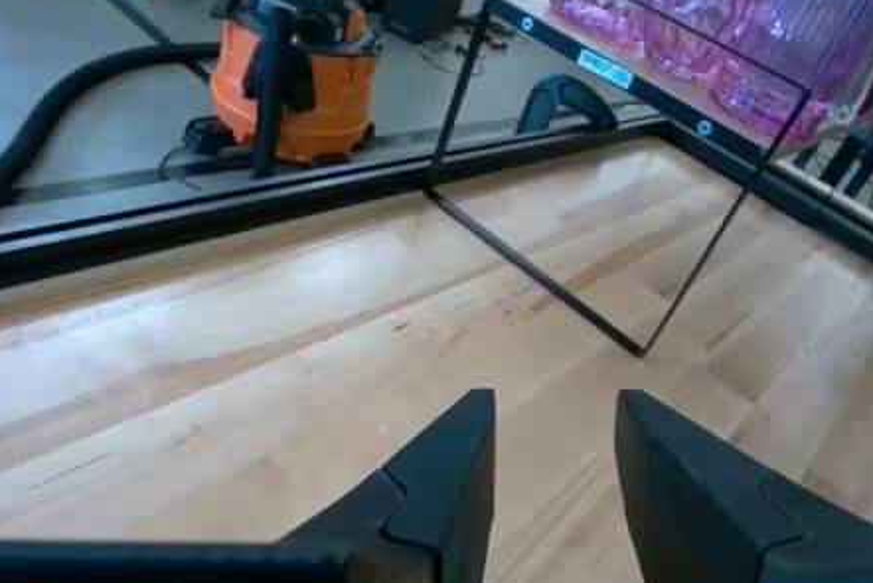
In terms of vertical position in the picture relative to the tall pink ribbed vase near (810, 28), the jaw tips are further down.
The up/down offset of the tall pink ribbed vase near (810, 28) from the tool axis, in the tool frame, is 79 mm up.
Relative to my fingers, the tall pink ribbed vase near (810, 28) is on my right.
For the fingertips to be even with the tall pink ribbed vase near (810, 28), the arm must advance 262 mm.
